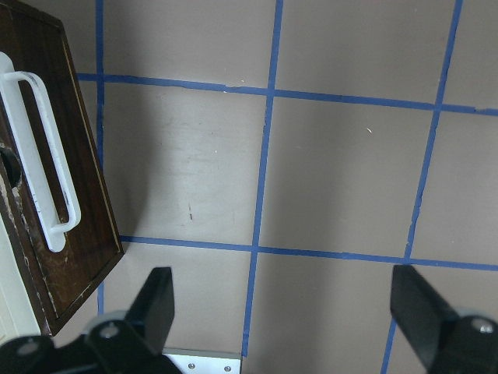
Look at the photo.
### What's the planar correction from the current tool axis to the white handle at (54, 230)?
You'd move 22.5cm left and 5.2cm down.

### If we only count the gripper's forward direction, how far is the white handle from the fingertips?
20.8cm.

